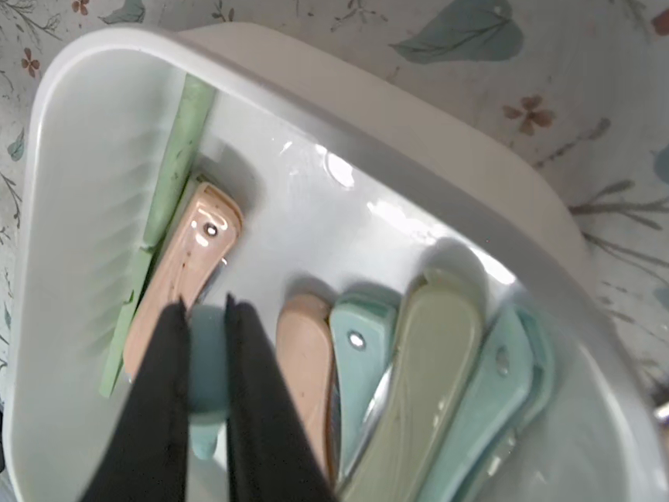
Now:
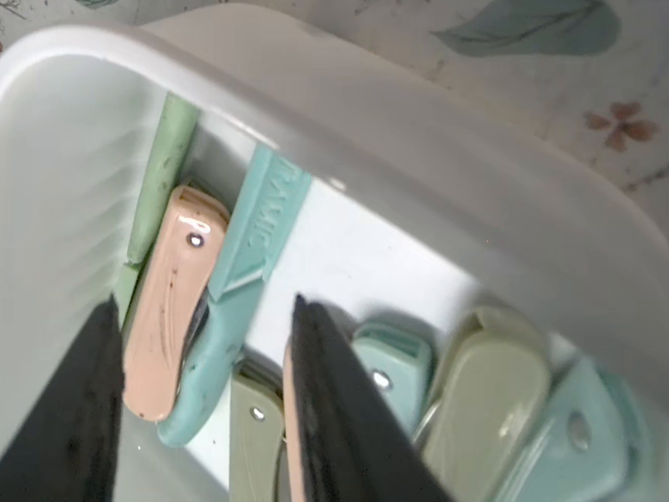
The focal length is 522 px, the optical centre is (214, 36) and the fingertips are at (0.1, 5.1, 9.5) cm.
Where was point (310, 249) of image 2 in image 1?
[299, 229]
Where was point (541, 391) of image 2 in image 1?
[475, 334]
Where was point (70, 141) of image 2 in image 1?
[103, 134]
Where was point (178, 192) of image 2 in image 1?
[188, 181]
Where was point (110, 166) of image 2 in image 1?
[132, 161]
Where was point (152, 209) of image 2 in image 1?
[166, 197]
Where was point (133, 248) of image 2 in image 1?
[148, 234]
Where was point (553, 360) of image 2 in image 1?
[487, 311]
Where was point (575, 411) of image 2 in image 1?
[500, 346]
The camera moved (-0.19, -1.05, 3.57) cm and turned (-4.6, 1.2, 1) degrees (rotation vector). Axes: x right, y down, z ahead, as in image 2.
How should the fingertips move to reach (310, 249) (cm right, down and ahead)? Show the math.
Match in image 1: (299, 229)
Lens distortion: small
With the camera's turn undone = (299, 229) rotated by (4.6, -1.2, -1) degrees = (289, 181)
Shift in y = 181 - 249 = -68 px
Pixels from centre = 181 - 36 = 145 px
Depth = (focal length * move down - pixels from centre * move ahead) / shift = (522 * (-1.05) - 145 * 3.57) / (-68) = (-548.1 - 517.65) / (-68) = -1065.75 / (-68) = 15.7 cm
Right of the camera: about 2.9 cm
Down from the camera: about 6.0 cm
From the fingertips = (right, down, depth) - fingertips = (2.9, 6.0, 15.7) - (0.1, 5.1, 9.5) = (2.8, 0.9, 6.2) cm
Would closing now pinch that exact spot? no
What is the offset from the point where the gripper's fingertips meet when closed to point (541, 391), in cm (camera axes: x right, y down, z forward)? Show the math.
Match in image 1: (475, 334)
Lens distortion: small
With the camera's turn undone = (475, 334) rotated by (4.6, -1.2, -1) degrees = (456, 274)
Shift in y = 274 - 391 = -117 px
Pixels from centre = 274 - 36 = 238 px
Depth = (focal length * move down - pixels from centre * move ahead) / shift = (522 * (-1.05) - 238 * 3.57) / (-117) = (-548.1 - 849.66) / (-117) = -1397.76 / (-117) = 11.9 cm
Right of the camera: about 7.5 cm
Down from the camera: about 7.6 cm
From the fingertips = (right, down, depth) - fingertips = (7.5, 7.6, 11.9) - (0.1, 5.1, 9.5) = (7.4, 2.5, 2.4) cm
Would closing now pinch that exact spot? no
